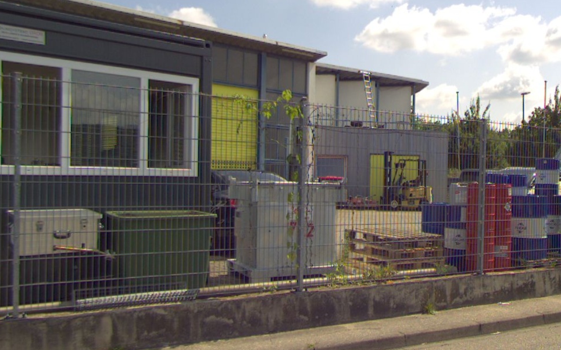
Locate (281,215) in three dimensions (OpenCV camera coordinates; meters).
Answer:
(0.03, 0.45, 6.64)

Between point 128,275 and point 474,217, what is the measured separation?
4051mm

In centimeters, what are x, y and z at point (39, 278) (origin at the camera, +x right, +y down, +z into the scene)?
(-221, 93, 570)

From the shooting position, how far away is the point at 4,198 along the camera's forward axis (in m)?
5.55

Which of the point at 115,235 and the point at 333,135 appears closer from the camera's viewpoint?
the point at 115,235

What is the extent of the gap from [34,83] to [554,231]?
375 inches

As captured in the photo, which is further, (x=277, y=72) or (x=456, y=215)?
(x=277, y=72)

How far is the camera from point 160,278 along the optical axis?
5658 mm

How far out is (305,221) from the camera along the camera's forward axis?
603 centimetres

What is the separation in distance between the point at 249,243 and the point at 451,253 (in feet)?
9.77

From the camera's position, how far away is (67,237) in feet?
17.2

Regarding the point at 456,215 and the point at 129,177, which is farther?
the point at 456,215

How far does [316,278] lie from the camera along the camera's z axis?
6.10 meters

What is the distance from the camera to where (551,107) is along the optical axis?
3298 cm

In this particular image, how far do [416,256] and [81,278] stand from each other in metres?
4.14

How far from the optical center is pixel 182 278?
5761 millimetres

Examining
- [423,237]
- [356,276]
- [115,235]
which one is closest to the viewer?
[115,235]

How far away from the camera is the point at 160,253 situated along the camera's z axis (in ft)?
18.4

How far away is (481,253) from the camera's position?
284 inches

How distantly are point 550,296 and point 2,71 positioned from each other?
6.31 meters

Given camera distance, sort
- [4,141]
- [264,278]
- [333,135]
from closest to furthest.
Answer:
[4,141]
[264,278]
[333,135]

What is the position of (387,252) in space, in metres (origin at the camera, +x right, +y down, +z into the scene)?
(1.32, 0.92, 6.94)

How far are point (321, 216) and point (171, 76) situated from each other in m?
2.25
